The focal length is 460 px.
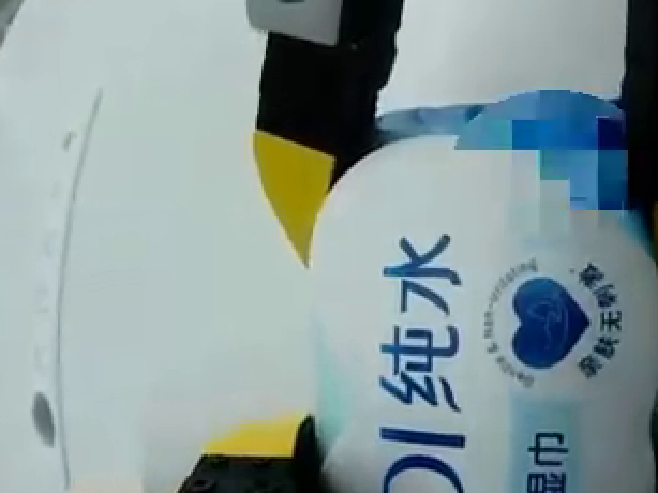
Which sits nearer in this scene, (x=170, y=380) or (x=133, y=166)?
(x=170, y=380)

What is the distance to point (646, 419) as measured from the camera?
65 mm

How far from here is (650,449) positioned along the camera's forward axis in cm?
6.4

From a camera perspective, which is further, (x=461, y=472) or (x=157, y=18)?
(x=157, y=18)

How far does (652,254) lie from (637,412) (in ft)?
0.10

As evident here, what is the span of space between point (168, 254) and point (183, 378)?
62mm

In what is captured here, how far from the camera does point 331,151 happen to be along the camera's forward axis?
94 mm

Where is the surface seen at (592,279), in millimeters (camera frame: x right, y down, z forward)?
(47, 7, 72)

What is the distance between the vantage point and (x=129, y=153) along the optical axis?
0.877 ft

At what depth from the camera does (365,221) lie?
94mm

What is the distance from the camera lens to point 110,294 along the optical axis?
0.25 m

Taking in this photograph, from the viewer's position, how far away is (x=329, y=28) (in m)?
0.08

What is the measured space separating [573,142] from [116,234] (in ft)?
0.82

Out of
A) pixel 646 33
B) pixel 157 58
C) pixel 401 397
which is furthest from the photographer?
pixel 157 58

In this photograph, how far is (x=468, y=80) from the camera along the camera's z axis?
16.5 cm

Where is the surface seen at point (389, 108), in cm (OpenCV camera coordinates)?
(2.3, -5.7, 18.0)

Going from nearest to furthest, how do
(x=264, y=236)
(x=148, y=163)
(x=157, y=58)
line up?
(x=264, y=236) → (x=148, y=163) → (x=157, y=58)

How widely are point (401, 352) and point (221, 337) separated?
0.425ft

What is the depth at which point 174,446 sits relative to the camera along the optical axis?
0.20 meters

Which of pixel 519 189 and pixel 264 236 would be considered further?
pixel 264 236

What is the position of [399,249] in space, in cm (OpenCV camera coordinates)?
(1.4, 0.1, 8.9)

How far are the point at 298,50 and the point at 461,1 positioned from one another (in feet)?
0.43
